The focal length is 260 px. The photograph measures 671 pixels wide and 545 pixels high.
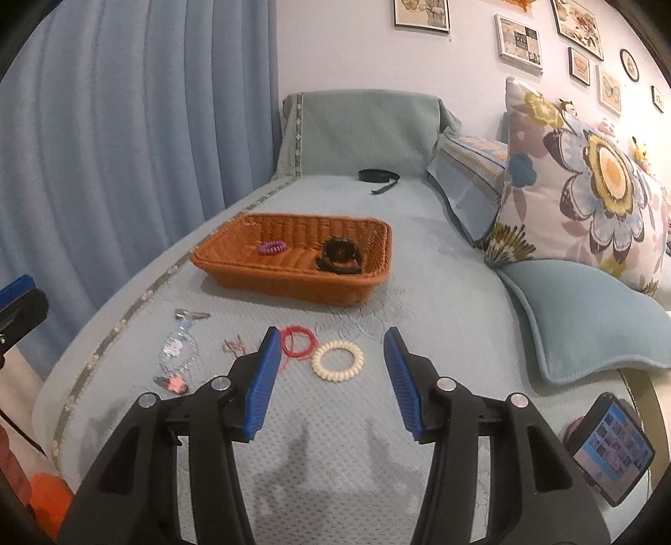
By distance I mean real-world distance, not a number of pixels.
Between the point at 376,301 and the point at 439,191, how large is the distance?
2.451 feet

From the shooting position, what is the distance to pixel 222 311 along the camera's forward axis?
0.342m

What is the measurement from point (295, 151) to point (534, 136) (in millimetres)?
1098

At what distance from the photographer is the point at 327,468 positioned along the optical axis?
0.563ft

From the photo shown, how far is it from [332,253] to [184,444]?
329 millimetres

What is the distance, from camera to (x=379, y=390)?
239 mm

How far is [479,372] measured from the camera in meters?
0.250

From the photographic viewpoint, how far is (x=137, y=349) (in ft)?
0.893

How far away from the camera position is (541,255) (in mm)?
354

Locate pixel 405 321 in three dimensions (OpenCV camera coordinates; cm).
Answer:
(9.1, 6.4, 32.2)

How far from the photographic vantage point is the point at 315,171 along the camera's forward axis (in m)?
1.189

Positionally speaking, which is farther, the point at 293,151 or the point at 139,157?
the point at 293,151

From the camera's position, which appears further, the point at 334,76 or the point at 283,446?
the point at 334,76

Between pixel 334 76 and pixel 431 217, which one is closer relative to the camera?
pixel 431 217

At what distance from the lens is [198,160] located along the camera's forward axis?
0.724m

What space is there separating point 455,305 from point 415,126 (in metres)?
1.024

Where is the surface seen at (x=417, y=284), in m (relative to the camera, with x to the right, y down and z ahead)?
(0.129, 0.020, 0.391)
